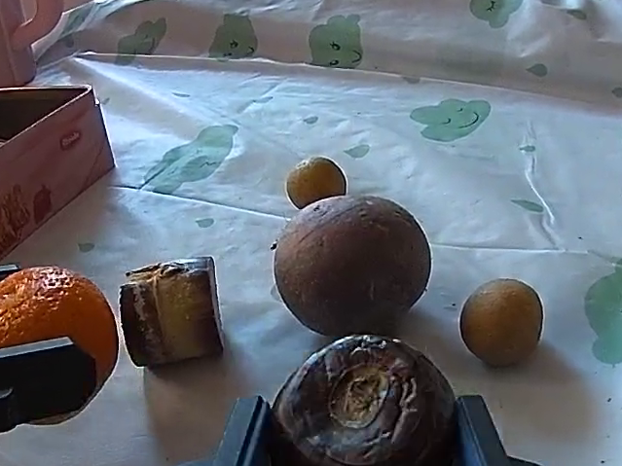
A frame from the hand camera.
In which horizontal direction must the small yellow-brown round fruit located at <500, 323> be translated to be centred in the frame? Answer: left
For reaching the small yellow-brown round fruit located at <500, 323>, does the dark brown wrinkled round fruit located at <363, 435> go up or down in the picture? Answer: up
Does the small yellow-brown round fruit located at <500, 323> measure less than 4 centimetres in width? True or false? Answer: true
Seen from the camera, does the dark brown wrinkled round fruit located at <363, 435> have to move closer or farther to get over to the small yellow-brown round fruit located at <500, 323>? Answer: farther
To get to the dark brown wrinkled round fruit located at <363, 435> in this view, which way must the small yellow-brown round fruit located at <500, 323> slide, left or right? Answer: left
